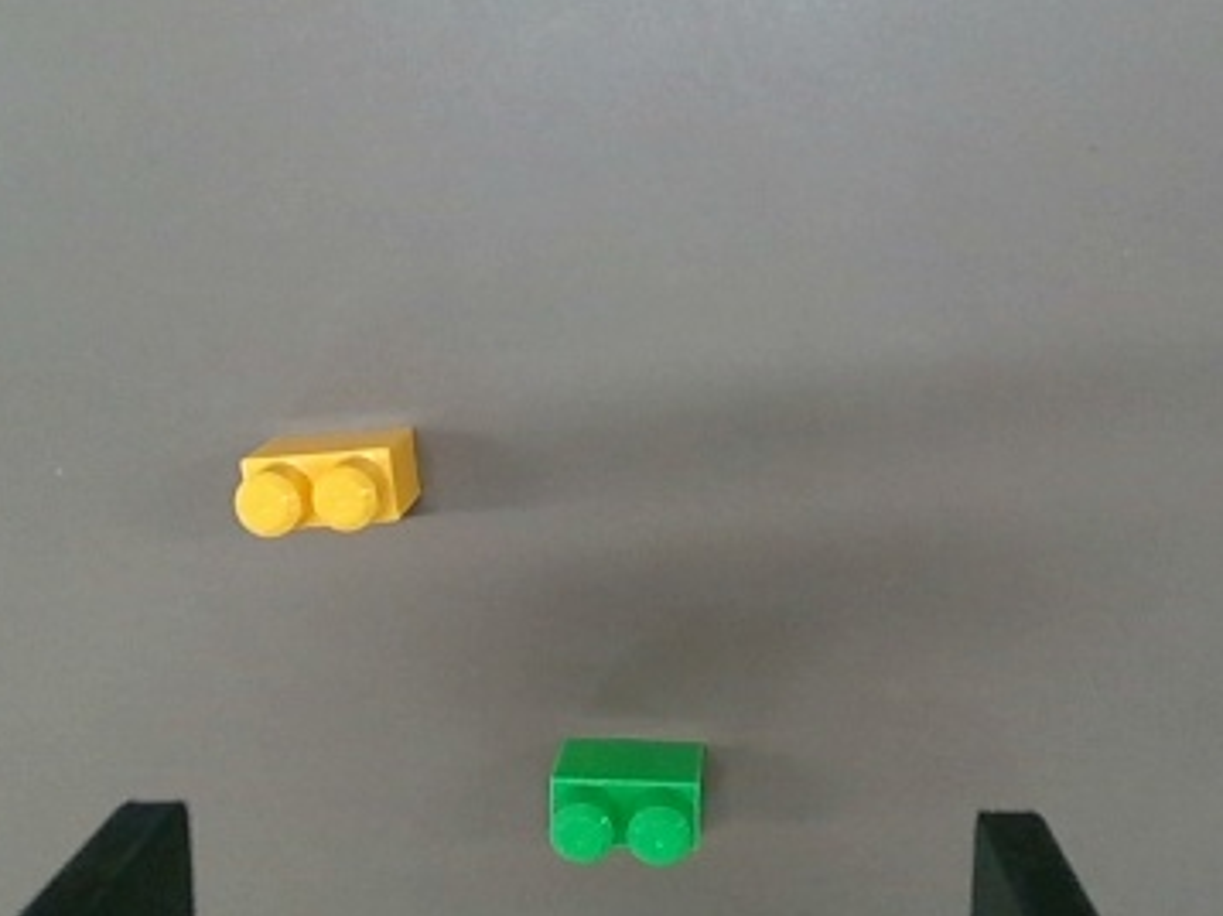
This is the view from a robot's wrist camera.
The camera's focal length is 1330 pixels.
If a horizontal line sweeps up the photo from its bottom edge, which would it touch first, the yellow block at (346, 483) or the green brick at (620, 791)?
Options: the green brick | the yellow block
the green brick

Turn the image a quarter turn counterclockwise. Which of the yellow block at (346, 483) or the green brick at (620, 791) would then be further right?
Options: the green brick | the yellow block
the green brick

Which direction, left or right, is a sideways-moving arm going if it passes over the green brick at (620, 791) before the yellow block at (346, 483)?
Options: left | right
left

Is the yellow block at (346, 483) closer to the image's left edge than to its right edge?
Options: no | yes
yes

